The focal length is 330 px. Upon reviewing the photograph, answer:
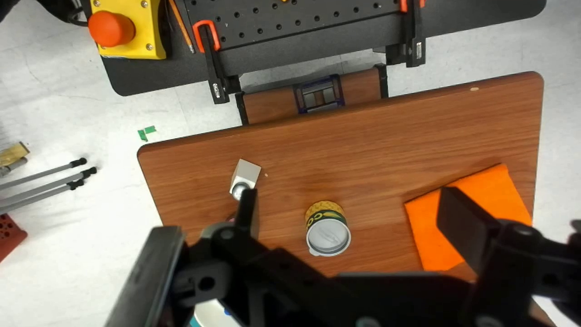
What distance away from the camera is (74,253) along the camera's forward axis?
4.811ft

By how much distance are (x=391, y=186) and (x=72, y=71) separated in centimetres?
117.3

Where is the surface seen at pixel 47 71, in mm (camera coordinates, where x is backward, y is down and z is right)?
(-1161, -321, -845)

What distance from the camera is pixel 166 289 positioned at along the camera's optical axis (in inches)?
3.48

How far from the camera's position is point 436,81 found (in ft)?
3.688

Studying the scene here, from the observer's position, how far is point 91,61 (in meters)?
1.145

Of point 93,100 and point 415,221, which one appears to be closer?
point 415,221

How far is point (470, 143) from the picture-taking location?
0.485m

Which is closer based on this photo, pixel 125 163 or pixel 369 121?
pixel 369 121

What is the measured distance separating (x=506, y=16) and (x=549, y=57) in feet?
2.873

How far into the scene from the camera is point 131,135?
124.6 cm

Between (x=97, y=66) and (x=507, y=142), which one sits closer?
(x=507, y=142)

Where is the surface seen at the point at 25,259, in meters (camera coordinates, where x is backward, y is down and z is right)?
(-1.479, 0.424, -1.175)

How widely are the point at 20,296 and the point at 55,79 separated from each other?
1.095m

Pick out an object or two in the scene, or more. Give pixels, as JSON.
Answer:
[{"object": "cupcake", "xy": [230, 217]}]

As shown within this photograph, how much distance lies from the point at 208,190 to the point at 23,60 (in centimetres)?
108.0

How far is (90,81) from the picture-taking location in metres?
1.173

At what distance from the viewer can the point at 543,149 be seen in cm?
119.8
